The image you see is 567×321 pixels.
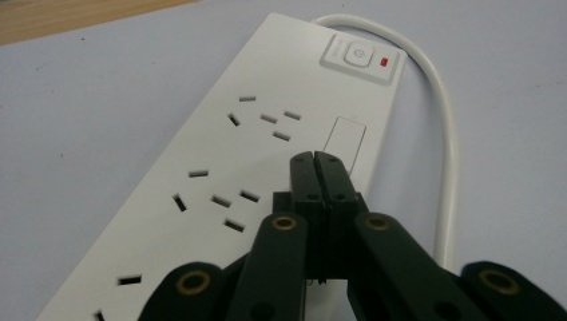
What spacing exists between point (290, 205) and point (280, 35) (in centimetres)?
11.7

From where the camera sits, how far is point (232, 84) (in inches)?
5.70

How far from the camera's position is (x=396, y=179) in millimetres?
148

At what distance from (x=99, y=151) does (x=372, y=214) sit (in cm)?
14.3

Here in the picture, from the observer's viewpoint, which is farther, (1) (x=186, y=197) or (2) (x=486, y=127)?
(2) (x=486, y=127)

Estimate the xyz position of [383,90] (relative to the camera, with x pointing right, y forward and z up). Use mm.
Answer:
(50, 146, 36)

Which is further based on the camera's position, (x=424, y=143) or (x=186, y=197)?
(x=424, y=143)

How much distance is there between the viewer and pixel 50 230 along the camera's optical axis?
0.13 meters

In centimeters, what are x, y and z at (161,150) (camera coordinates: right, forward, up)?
(-6.5, 15.3, 0.5)

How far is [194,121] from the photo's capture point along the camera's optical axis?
13.3cm

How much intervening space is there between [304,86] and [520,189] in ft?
0.40

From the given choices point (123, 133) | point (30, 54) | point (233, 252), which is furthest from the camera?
point (30, 54)

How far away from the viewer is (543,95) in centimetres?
18.1

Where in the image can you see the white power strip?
[266, 154]

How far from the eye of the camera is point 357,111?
0.453 feet

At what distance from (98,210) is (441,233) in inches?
5.84

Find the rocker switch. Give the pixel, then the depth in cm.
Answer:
(359,56), 15.4 cm

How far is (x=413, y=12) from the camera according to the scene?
0.727 feet

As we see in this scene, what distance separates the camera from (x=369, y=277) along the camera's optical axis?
6.4 centimetres
